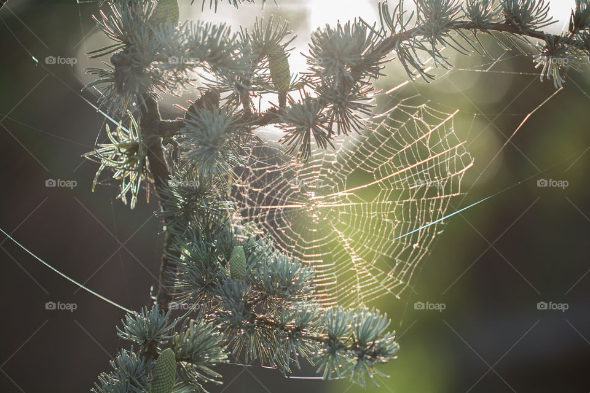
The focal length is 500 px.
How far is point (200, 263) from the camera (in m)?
0.420
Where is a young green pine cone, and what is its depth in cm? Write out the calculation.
Location: (279, 69)
Edges: (276, 46), (283, 92)
Apparent size = sqrt((283 - 276)^2 + (92 - 46)^2) = 47 px
Physical size ≈ 3.6 cm
Depth = focal length * physical size / apparent size = 500 * 3.6 / 47 = 38.3 cm
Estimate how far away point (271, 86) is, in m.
0.398
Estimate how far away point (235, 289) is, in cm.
38.8
